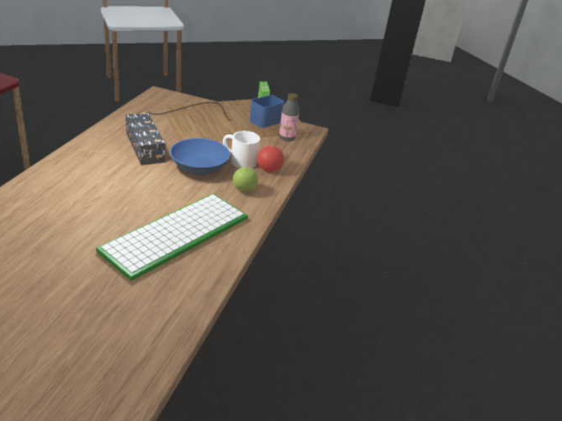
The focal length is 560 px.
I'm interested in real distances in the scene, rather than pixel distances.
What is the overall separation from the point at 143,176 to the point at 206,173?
174mm

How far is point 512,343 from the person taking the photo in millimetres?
2065

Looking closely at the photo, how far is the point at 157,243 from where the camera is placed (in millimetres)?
1264

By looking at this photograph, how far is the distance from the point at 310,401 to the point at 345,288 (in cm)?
56.1

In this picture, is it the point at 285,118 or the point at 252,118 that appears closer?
the point at 285,118

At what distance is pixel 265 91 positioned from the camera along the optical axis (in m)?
1.943

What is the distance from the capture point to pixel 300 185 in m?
2.794

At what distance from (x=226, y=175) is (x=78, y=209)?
1.372 feet

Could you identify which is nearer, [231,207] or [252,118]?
[231,207]

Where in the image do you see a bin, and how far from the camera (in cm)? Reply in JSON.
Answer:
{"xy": [266, 113], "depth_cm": 182.7}

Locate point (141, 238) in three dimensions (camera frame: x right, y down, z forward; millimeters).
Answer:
(-322, 64, 1272)

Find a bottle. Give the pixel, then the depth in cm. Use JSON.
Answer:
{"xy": [289, 119], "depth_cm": 174.8}

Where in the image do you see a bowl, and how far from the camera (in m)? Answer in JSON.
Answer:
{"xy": [200, 155], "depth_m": 1.635}

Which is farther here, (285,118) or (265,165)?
(285,118)

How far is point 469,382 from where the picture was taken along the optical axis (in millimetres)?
1889

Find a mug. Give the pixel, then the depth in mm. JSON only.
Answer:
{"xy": [244, 151], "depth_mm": 1585}

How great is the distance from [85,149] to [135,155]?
0.147 meters

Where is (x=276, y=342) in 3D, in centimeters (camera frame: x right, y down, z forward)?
(-1.5, 45.4, 192.6)

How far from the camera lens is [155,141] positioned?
61.21 inches

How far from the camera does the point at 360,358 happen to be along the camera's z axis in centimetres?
191.6

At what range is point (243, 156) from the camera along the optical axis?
159.6 cm
